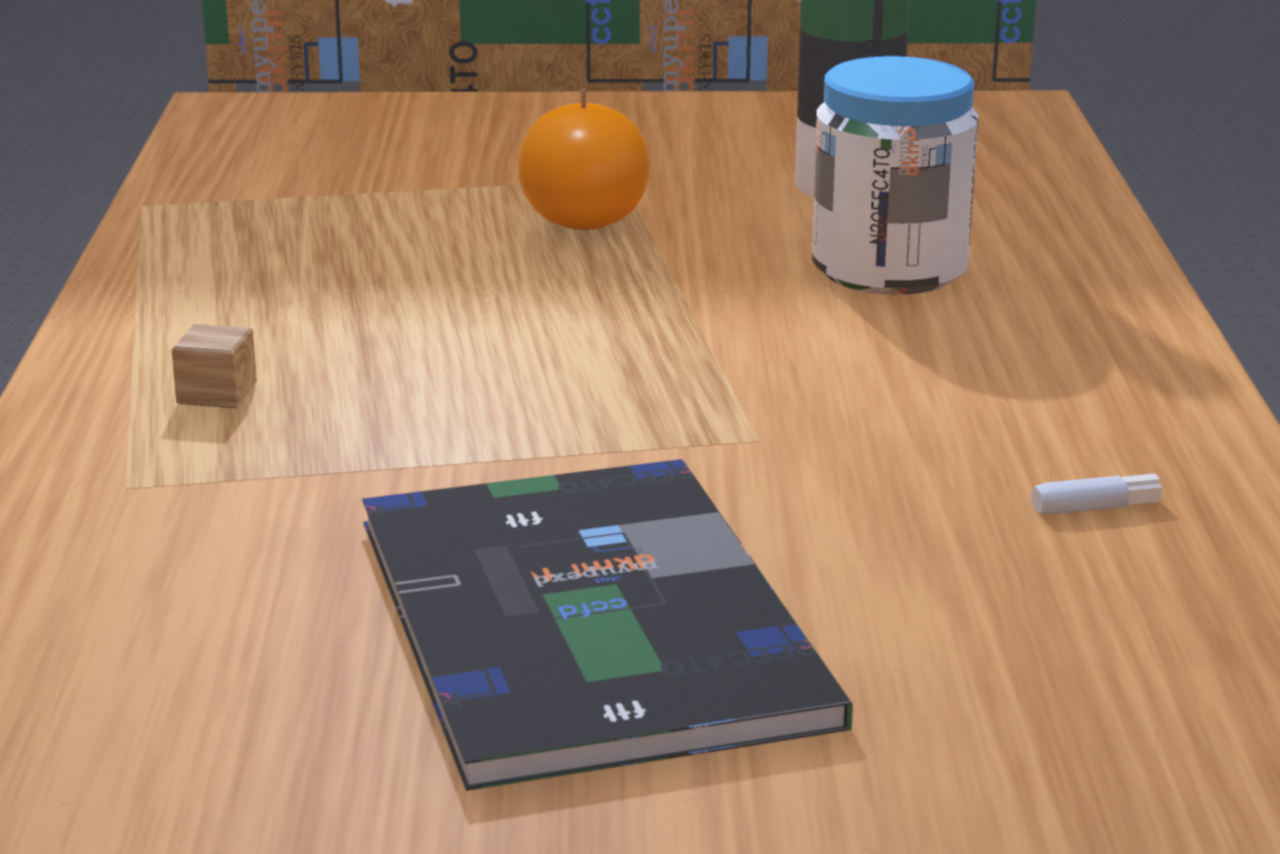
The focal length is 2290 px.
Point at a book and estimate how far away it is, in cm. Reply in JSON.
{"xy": [594, 624], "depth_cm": 83.6}
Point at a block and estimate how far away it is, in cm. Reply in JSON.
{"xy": [214, 365], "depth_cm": 102.4}
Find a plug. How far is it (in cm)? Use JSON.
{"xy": [1096, 493], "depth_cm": 93.8}
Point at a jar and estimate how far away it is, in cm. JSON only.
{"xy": [894, 175], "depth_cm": 112.7}
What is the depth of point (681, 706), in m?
0.786
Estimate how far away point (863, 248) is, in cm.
114.8
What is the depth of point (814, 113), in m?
1.277
